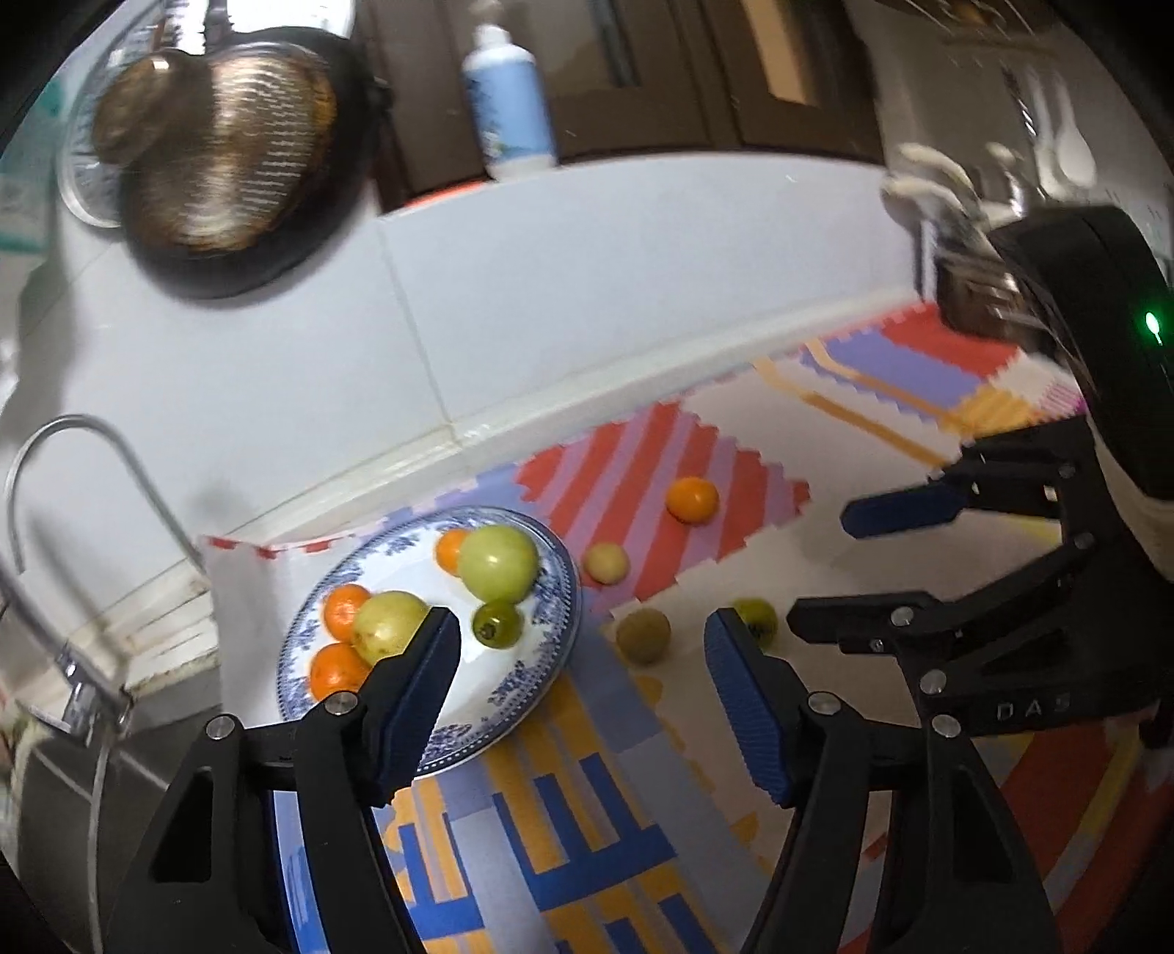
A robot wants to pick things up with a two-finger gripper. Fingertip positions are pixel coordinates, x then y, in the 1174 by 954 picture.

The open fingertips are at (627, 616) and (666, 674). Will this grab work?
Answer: Yes

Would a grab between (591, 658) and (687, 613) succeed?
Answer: Yes

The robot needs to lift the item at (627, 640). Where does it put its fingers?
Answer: [[601, 658], [688, 626]]

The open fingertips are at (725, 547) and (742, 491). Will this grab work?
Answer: No

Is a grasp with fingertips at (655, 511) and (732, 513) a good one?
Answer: Yes

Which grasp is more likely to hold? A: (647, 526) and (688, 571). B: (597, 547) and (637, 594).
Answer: B

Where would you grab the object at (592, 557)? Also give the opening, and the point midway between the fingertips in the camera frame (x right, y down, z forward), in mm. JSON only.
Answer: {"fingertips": [[623, 609], [627, 538]], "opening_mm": 59, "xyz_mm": [26, 44, 268]}

